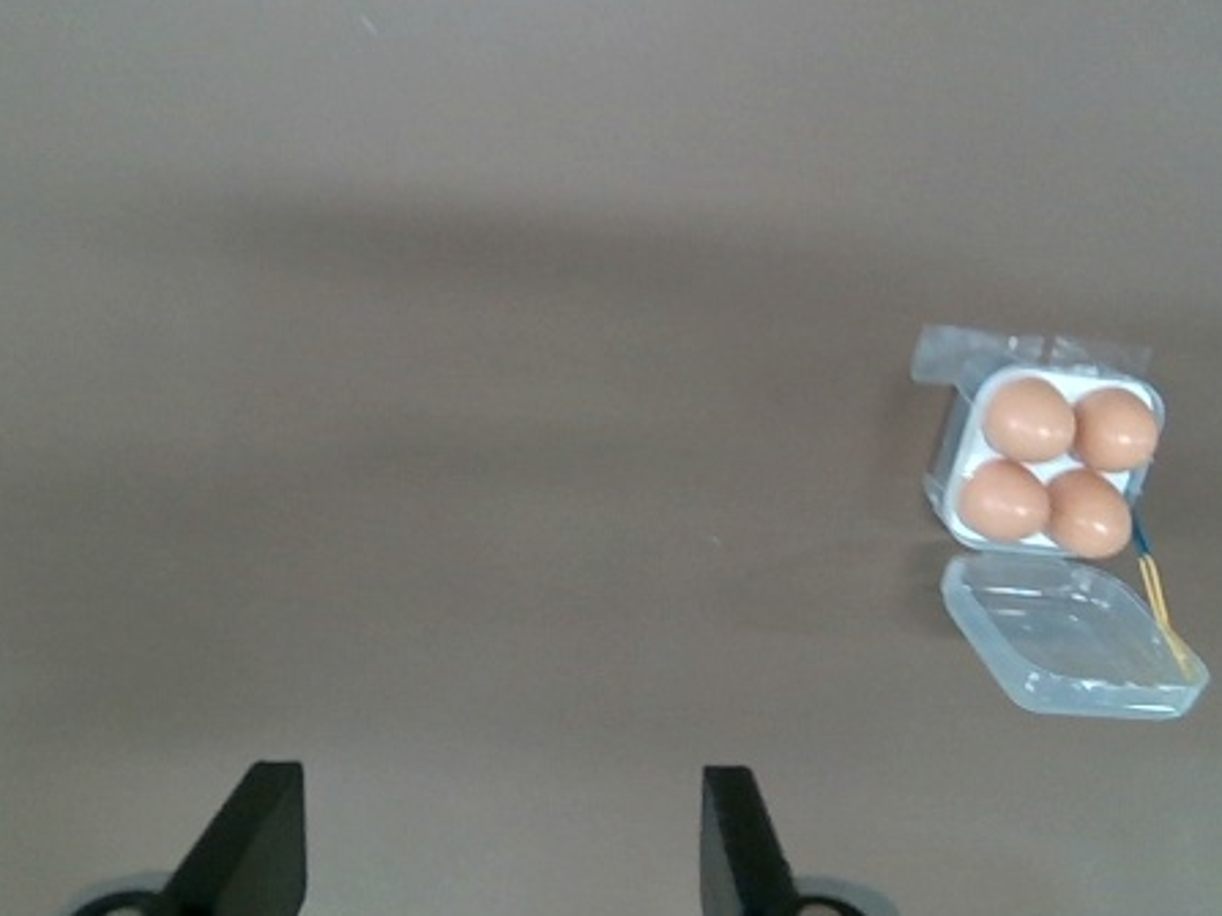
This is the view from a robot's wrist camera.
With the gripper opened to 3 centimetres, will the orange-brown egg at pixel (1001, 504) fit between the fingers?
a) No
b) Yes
a
